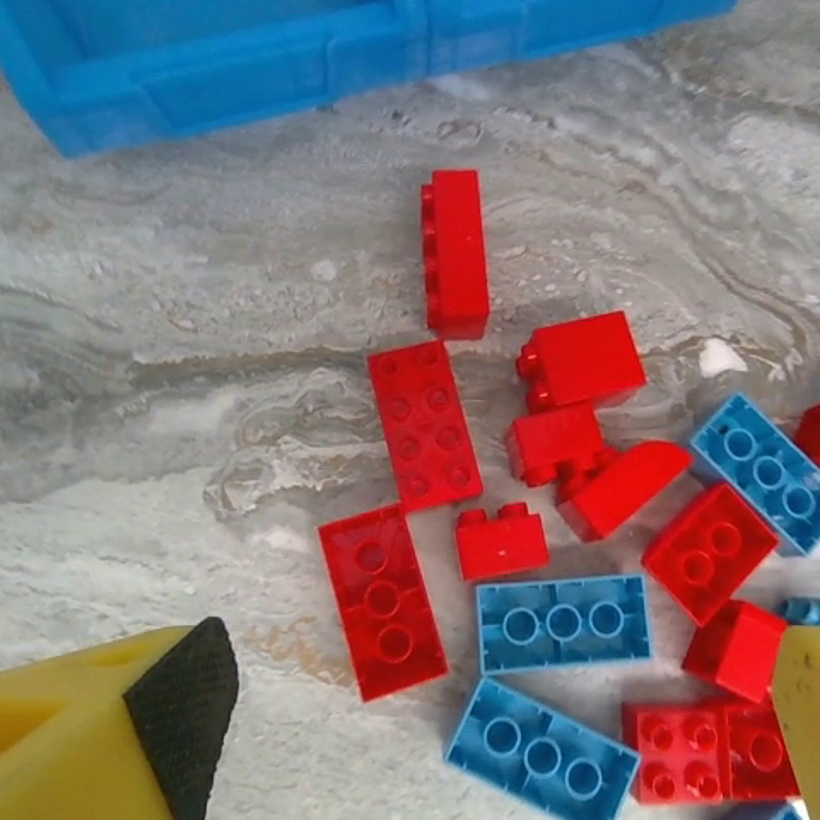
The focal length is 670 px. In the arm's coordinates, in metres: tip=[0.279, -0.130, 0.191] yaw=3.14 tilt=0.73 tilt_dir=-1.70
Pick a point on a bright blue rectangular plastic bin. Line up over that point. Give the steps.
Bright blue rectangular plastic bin: at (106, 72)
Spot straight below the gripper: (449, 623)
Gap right in the picture ≈ -0.130 m
Gap up in the picture ≈ 0.193 m
Picture right, in the arm's axes = (cos(yaw), sin(yaw)) = (cos(3.14), sin(3.14)) = (-1.000, 0.002)
Picture up, in the arm's axes = (-sin(yaw), cos(yaw)) = (-0.002, -1.000)
Move = gap right · picture right + gap up · picture up = -0.130 · (-1.000, 0.002) + 0.193 · (-0.002, -1.000) = (0.130, -0.193) m
Goal = tip + move = (0.279, -0.130) + (0.130, -0.193) = (0.409, -0.323) m
Length of the move = √(0.130² + (-0.193)²) = 0.233 m
Lined up to begin with (within 0.02 m)? 0.233 ≥ 0.02, so no
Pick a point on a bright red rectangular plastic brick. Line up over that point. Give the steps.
Bright red rectangular plastic brick: at (716, 542)
Spot straight below the gripper: (449, 623)
Gap right in the picture ≈ 0.103 m
Gap up in the picture ≈ 0.031 m
Picture right, in the arm's axes = (cos(yaw), sin(yaw)) = (cos(3.14), sin(3.14)) = (-1.000, 0.002)
Picture up, in the arm's axes = (-sin(yaw), cos(yaw)) = (-0.002, -1.000)
Move = gap right · picture right + gap up · picture up = 0.103 · (-1.000, 0.002) + 0.031 · (-0.002, -1.000) = (-0.103, -0.031) m
Goal = tip + move = (0.279, -0.130) + (-0.103, -0.031) = (0.176, -0.161) m
Length of the move = √((-0.103)² + (-0.031)²) = 0.108 m
Lined up to begin with (within 0.02 m)? 0.108 ≥ 0.02, so no
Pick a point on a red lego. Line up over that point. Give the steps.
Red lego: at (386, 615)
Spot straight below the gripper: (449, 623)
Gap right in the picture ≈ -0.024 m
Gap up in the picture ≈ 0.004 m
Picture right, in the arm's axes = (cos(yaw), sin(yaw)) = (cos(3.14), sin(3.14)) = (-1.000, 0.002)
Picture up, in the arm's axes = (-sin(yaw), cos(yaw)) = (-0.002, -1.000)
Move = gap right · picture right + gap up · picture up = -0.024 · (-1.000, 0.002) + 0.004 · (-0.002, -1.000) = (0.024, -0.004) m
Goal = tip + move = (0.279, -0.130) + (0.024, -0.004) = (0.303, -0.134) m
Length of the move = √(0.024² + (-0.004)²) = 0.024 m
Lined up to begin with (within 0.02 m)? 0.024 ≥ 0.02, so no
